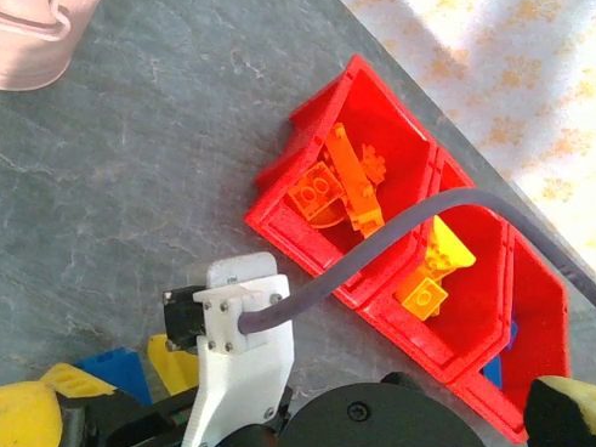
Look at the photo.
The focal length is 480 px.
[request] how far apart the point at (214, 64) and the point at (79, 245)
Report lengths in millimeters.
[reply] 207 mm.
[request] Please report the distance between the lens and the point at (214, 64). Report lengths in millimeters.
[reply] 413 mm.
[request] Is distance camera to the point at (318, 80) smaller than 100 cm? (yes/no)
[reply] Yes.
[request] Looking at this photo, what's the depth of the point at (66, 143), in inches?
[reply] 11.9 in.
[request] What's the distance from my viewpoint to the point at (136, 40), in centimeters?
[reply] 36.7 cm.
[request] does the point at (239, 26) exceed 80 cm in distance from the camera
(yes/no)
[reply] No.
